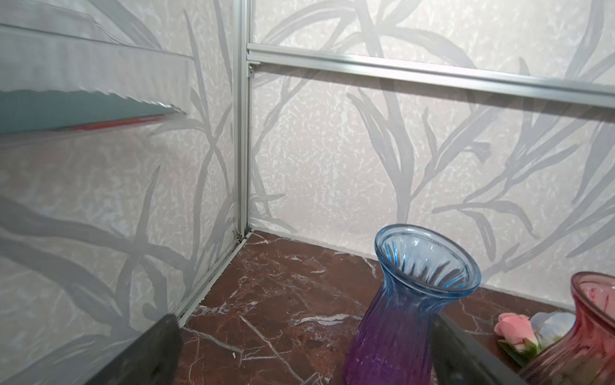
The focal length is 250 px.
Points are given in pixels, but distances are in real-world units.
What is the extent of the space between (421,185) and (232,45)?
0.48m

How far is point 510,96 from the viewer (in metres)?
0.46

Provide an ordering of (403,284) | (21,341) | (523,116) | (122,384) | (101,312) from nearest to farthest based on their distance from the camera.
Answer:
1. (122,384)
2. (403,284)
3. (21,341)
4. (101,312)
5. (523,116)

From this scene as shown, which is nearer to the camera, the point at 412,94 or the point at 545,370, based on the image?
the point at 545,370

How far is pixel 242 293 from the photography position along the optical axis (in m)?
0.47

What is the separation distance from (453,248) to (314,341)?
25.9cm

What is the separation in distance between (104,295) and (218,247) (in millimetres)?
282

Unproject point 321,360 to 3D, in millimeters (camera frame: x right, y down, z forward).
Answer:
(21, 235, 388)

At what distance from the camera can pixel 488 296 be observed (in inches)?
21.41

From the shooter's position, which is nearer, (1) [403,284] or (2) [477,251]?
(1) [403,284]

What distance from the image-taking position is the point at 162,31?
1.118 ft

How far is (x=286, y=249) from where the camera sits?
0.60 metres

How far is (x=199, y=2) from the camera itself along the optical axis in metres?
0.40

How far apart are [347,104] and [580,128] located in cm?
41.7

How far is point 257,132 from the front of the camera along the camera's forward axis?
1.950 ft

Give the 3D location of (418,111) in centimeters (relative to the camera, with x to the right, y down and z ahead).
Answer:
(22.2, -15.2, 50.5)

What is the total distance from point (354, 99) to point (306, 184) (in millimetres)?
214

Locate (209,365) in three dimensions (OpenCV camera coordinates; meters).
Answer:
(-0.139, 0.228, 0.363)

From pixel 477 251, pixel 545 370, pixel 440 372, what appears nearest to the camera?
pixel 440 372

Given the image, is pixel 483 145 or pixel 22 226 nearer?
pixel 22 226

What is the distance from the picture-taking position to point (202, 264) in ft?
1.83

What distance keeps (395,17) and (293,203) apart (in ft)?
1.39

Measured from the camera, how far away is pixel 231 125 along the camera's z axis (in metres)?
0.56
